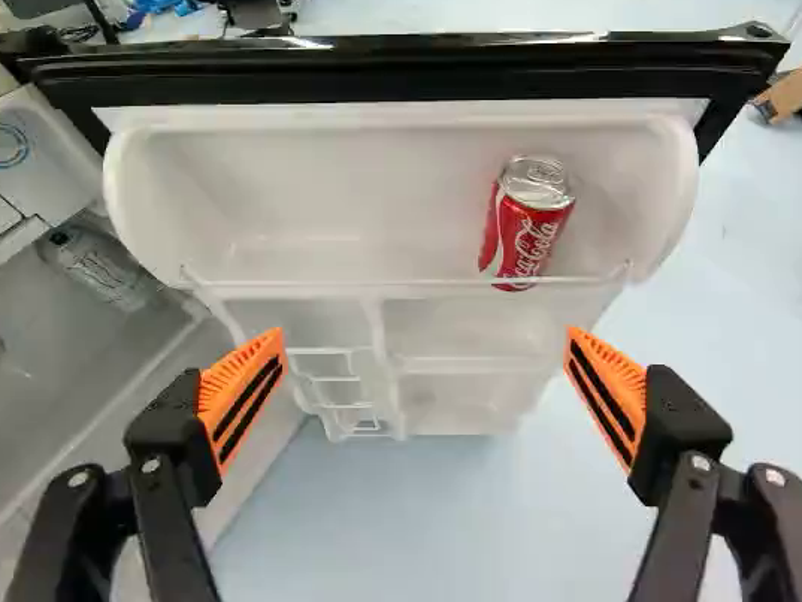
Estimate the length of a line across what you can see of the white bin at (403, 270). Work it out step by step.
Actual span ≈ 36.7 cm
Endpoints: (154, 274), (656, 266)
Span in the image = √((656 − 154)² + (274 − 266)²) = 502 px
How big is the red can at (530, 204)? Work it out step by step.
Actual span ≈ 9.3 cm
Endpoints: (517, 279), (540, 155)
Span in the image = √((540 − 517)² + (279 − 155)²) = 126 px
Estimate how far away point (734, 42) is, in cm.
20.5
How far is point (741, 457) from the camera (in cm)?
78.2
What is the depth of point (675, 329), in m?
0.971
